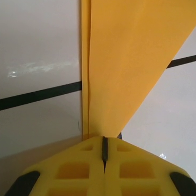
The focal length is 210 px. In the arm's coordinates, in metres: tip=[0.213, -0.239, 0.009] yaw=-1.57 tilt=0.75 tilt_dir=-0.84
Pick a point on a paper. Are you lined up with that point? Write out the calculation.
Paper: pixel (140, 34)
Where the gripper would land if it went straight down: (100, 146)
Error right in the picture ≈ 0.024 m
Error up in the picture ≈ 0.055 m
Picture right, in the arm's axes = (cos(yaw), sin(yaw)) = (cos(-1.57), sin(-1.57)) = (0.001, -1.000)
Picture up, in the arm's axes = (-sin(yaw), cos(yaw)) = (1.000, 0.001)
Move = error right · picture right + error up · picture up = 0.024 · (0.001, -1.000) + 0.055 · (1.000, 0.001) = (0.055, -0.024) m
New position = tip + move = (0.213, -0.239) + (0.055, -0.024) = (0.268, -0.263) m
Length of the move = √(0.055² + (-0.024)²) = 0.060 m
Lined up (within 0.02 m)? 0.060 ≥ 0.02, so no
